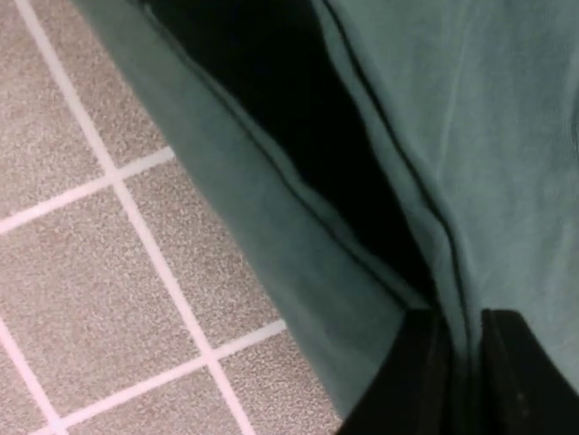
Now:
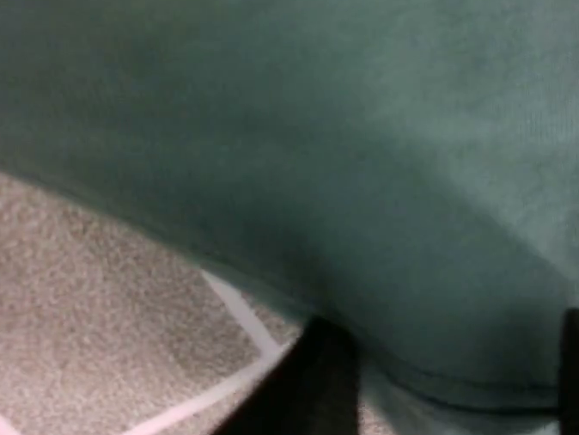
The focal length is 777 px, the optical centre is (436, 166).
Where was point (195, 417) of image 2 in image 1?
out of view
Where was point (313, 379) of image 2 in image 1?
on the gripper
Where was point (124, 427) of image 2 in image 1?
out of view
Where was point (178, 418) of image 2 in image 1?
out of view
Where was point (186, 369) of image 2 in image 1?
out of view
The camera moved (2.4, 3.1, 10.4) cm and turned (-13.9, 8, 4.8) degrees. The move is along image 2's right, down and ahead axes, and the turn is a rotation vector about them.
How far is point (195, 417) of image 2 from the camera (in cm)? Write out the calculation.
Match in image 1: out of view, so can't triangulate
Depth ≈ 12.7 cm
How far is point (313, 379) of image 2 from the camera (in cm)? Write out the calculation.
Match in image 1: it moves with the camera, so can't triangulate
Depth ≈ 9.3 cm
